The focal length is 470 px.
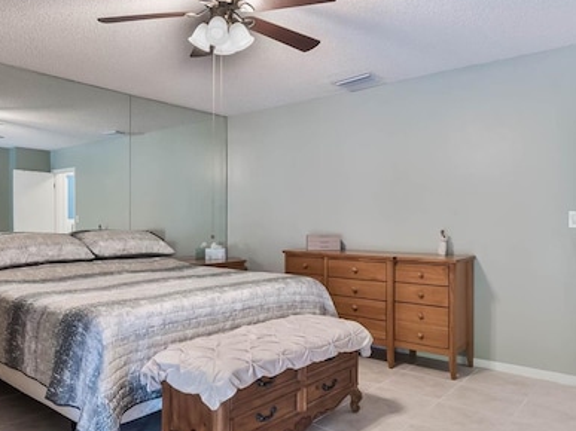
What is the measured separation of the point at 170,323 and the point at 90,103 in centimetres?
275

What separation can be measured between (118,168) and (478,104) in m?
3.23

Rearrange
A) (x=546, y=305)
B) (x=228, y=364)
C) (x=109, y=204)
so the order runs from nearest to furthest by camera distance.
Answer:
(x=228, y=364)
(x=546, y=305)
(x=109, y=204)

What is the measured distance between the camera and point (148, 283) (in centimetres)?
306

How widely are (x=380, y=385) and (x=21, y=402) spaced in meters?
2.40

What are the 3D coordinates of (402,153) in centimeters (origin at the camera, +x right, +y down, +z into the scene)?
(101, -55, 433)

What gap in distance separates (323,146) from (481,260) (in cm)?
184

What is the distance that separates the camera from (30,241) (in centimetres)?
342

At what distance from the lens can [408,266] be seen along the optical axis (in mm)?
3784

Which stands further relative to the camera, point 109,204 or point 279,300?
point 109,204

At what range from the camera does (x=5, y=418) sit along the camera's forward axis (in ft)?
8.52

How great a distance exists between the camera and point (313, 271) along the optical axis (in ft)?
14.4

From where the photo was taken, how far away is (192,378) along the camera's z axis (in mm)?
1986

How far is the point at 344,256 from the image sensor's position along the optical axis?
412 centimetres

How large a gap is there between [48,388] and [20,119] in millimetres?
2530

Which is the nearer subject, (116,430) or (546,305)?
(116,430)

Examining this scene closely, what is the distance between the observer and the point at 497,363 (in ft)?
12.5

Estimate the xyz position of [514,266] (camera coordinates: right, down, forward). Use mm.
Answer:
(1733, 399, 3779)

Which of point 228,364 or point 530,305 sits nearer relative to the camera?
point 228,364

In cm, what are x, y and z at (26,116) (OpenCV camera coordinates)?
(-221, -84, 382)

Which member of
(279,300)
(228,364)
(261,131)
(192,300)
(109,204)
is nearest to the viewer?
(228,364)

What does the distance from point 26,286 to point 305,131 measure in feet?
10.2

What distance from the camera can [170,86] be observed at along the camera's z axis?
4371 millimetres
